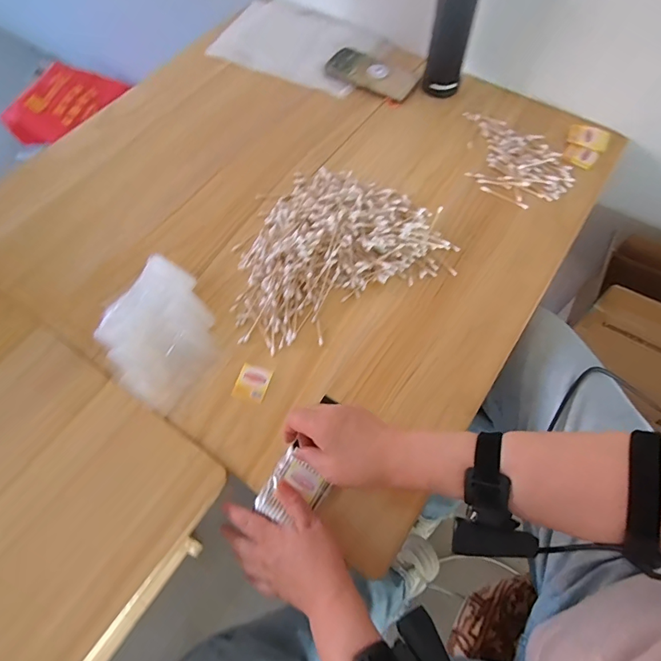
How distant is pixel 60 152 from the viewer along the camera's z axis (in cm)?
72.3

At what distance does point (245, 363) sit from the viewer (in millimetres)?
550

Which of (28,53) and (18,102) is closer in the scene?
(18,102)

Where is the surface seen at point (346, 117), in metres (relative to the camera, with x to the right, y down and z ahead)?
(0.027, -0.367, 0.761)

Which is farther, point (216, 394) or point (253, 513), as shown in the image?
point (216, 394)

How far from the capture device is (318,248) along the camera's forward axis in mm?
597

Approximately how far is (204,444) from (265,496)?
3.69 inches

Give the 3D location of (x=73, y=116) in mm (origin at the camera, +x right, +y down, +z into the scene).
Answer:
(-755, -629, 1310)

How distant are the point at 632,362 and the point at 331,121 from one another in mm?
722

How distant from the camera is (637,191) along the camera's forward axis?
2.542 ft

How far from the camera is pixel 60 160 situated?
0.71m

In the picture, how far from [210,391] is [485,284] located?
38.4 centimetres

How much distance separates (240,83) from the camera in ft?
2.53

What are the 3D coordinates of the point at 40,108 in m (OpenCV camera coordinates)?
(-0.822, -0.630, 1.265)

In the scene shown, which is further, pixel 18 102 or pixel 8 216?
pixel 18 102

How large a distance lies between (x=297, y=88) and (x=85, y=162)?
0.37 m

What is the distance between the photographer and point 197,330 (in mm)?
555

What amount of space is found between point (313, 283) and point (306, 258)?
0.03 metres

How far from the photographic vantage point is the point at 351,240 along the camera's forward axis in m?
0.59

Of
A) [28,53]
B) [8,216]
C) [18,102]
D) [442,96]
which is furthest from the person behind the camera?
[28,53]

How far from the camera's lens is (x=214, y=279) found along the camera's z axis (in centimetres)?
61.3

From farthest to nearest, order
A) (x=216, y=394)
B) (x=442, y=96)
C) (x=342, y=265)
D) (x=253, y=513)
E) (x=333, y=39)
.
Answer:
(x=333, y=39) → (x=442, y=96) → (x=342, y=265) → (x=216, y=394) → (x=253, y=513)

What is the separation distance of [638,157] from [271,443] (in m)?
0.74
